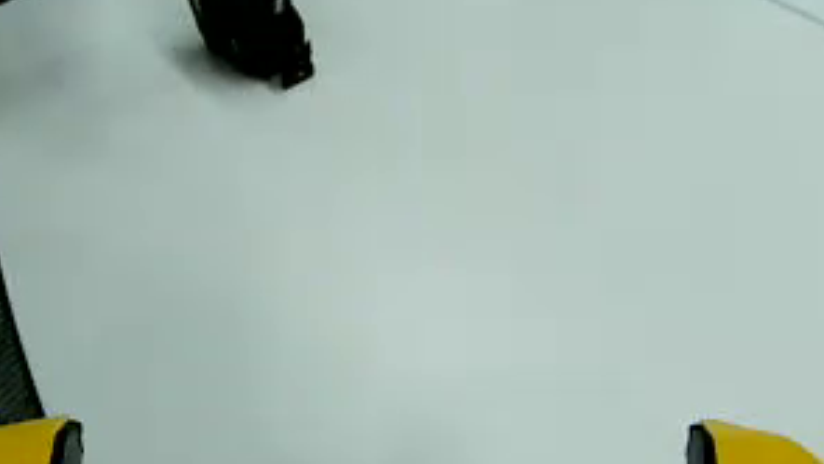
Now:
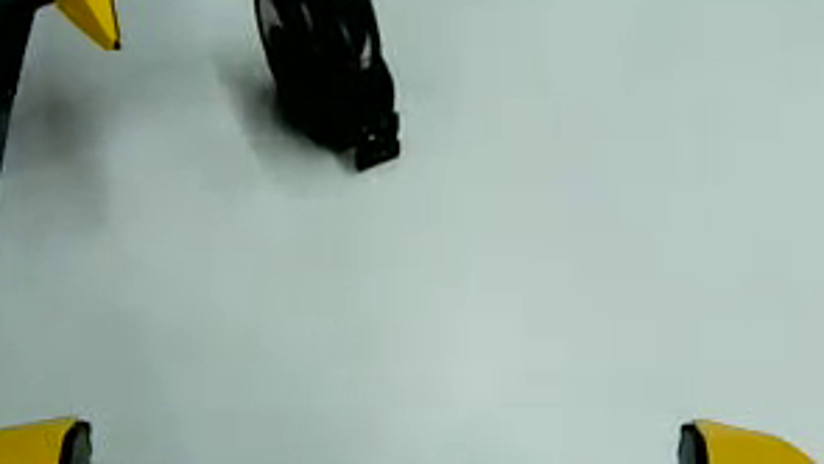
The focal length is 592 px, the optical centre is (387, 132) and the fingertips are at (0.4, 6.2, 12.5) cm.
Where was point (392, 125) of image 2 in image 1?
[306, 51]
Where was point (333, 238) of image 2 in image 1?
[266, 161]
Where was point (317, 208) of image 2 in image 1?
[250, 132]
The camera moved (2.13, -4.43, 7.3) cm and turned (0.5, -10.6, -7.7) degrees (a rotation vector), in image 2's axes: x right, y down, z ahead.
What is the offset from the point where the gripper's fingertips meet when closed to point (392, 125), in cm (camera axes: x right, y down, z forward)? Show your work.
In image 1: (306, 51)
Lens distortion: small
Without the rotation = (306, 51) rotated by (-0.5, 10.6, 7.7) degrees = (427, 54)
Shift in y = 54 - 125 = -71 px
Pixels from centre = 54 - 132 = -78 px
Depth = (focal length * move down - pixels from centre * move ahead) / shift = (592 * (-4.43) - (-78) * 7.3) / (-71) = (-2622.56 - (-569.4)) / (-71) = -2053.16 / (-71) = 28.9 cm
Right of the camera = (x - centre x) * depth / focal length = (392 - 387) * 28.9 / 592 = 0.2 cm
Down from the camera = (y - centre y) * depth / focal length = (125 - 132) * 28.9 / 592 = -0.3 cm
From the fingertips = (right, down, depth) - fingertips = (0.2, -0.3, 28.9) - (0.4, 6.2, 12.5) = (-0.2, -6.5, 16.4) cm
If I closed now, would that point be between the fingertips? no
